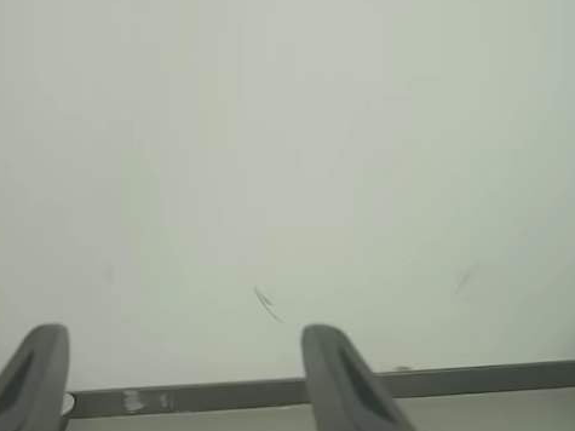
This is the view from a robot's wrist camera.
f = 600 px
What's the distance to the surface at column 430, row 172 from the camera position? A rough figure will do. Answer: 74 centimetres
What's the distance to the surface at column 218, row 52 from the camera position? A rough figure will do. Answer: 65 centimetres
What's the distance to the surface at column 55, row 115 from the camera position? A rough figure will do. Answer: 65 centimetres
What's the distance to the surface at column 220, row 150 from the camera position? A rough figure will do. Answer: 69 centimetres
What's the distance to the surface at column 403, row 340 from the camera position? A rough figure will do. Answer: 83 centimetres
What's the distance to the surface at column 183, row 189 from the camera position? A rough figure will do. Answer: 70 centimetres
